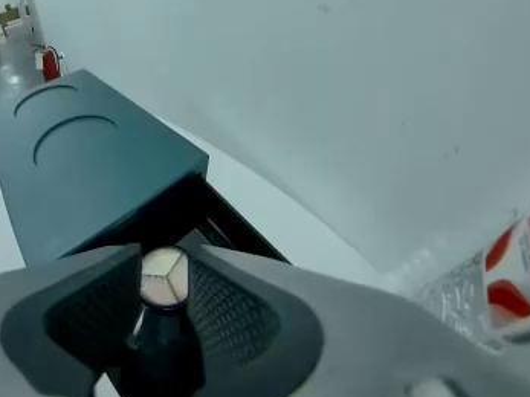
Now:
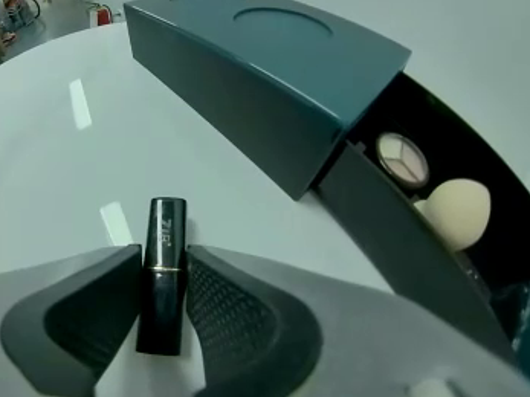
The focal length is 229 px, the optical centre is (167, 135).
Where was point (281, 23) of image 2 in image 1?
[77, 143]
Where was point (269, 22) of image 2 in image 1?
[68, 142]
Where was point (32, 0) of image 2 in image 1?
out of view
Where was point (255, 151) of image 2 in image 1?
hidden
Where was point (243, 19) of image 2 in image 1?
[49, 140]
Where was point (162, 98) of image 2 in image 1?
hidden
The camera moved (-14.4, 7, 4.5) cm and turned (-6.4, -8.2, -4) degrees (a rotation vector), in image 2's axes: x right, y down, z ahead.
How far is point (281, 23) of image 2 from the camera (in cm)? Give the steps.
Match in image 1: (77, 143)
Lens distortion: too large to triangulate
Depth ≈ 16.5 cm
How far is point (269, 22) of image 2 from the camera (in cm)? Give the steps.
Match in image 1: (68, 142)
Lens distortion: too large to triangulate
Depth ≈ 16.8 cm
